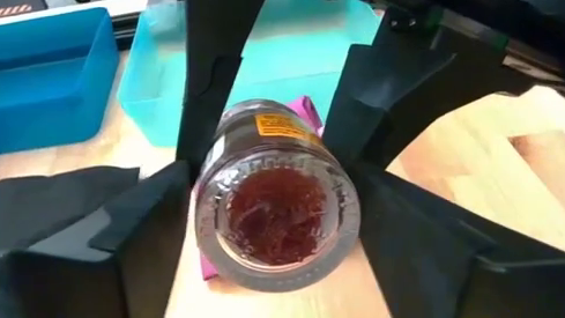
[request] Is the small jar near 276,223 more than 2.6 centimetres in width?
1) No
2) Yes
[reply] 2
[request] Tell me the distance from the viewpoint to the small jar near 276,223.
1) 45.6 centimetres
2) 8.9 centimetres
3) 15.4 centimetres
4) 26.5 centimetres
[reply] 2
